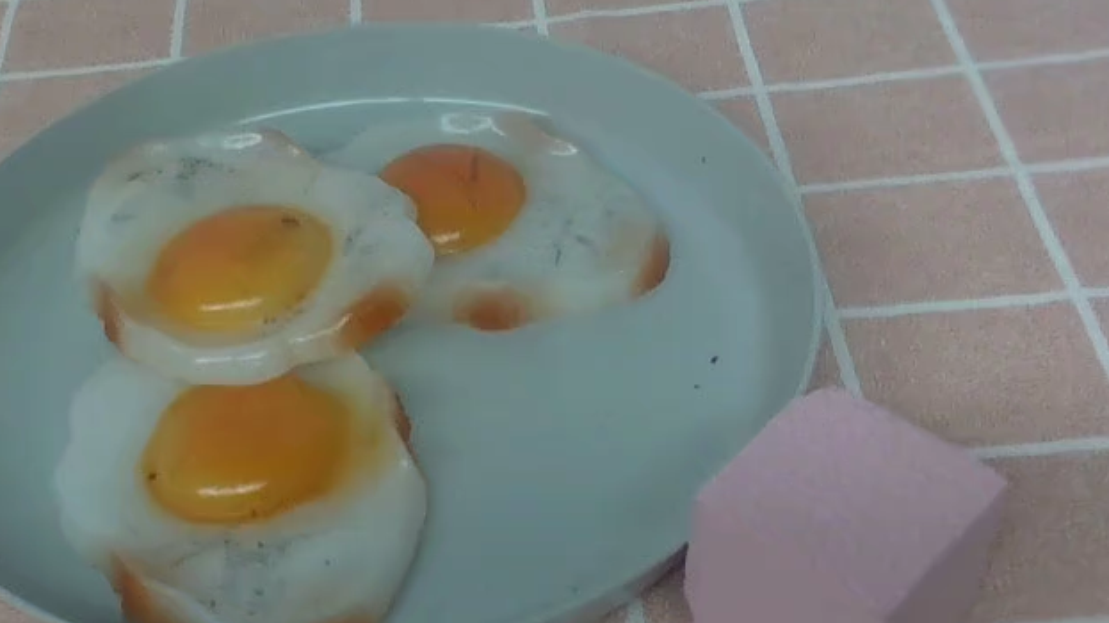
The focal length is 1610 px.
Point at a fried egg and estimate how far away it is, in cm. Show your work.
Position in the image: (241, 280)
Edges: (75, 258), (433, 258)
Apparent size = 433 - 75 = 358 px
True size ≈ 7.8 cm
Distance from the camera = focal length * true size / apparent size = 1610 * 7.8 / 358 = 35.1 cm
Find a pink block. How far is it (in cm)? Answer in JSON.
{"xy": [835, 534], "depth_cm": 24.4}
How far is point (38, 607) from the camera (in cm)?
27.8
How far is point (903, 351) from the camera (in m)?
0.317
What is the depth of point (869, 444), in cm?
25.6
